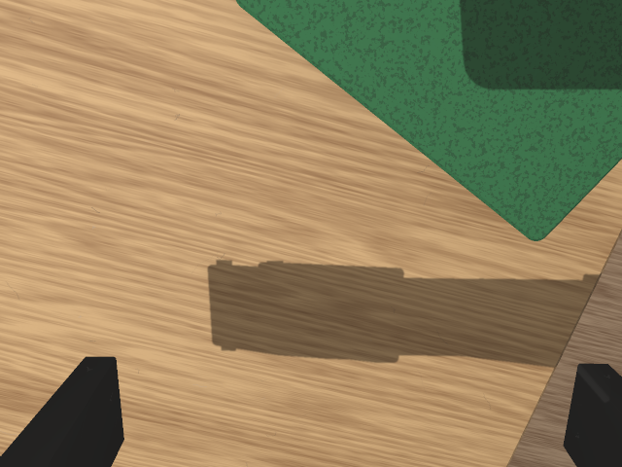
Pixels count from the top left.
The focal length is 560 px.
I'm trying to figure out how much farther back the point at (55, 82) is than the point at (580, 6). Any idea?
3.0 centimetres

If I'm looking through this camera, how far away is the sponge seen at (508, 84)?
14.5 centimetres

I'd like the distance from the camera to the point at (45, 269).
18.9 centimetres

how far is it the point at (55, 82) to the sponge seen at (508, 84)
13.0 centimetres

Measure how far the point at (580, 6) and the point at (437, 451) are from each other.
16.0 centimetres

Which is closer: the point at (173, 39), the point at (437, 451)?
The point at (173, 39)

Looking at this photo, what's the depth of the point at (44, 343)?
19.9 centimetres

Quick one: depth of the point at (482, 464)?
21.7 centimetres

